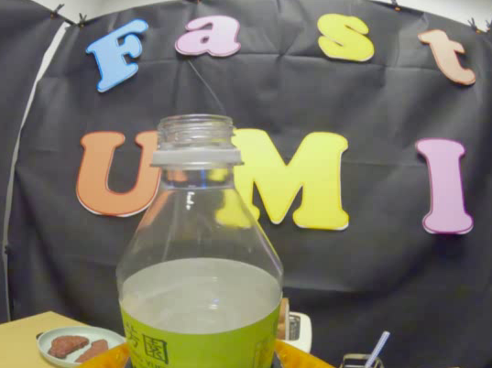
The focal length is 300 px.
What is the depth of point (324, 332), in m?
0.62
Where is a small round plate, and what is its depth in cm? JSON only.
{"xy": [81, 330], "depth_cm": 64.5}
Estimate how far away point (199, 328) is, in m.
0.09
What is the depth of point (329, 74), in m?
0.67
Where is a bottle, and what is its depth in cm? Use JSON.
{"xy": [199, 271], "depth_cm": 9.2}
